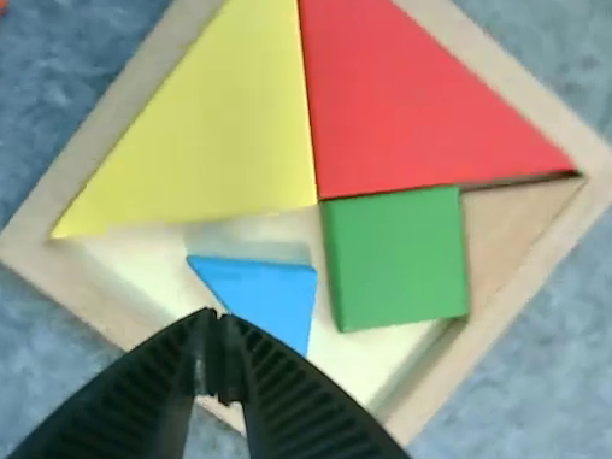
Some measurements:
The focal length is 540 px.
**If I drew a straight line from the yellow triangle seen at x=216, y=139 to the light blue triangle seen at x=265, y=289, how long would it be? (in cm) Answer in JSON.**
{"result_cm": 4}

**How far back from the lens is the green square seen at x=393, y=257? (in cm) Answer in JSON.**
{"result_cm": 14}

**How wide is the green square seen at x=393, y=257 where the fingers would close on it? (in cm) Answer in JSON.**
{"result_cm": 4}

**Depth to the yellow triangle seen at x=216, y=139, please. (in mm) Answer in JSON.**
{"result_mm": 135}

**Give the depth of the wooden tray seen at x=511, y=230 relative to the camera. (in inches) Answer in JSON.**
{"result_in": 6}

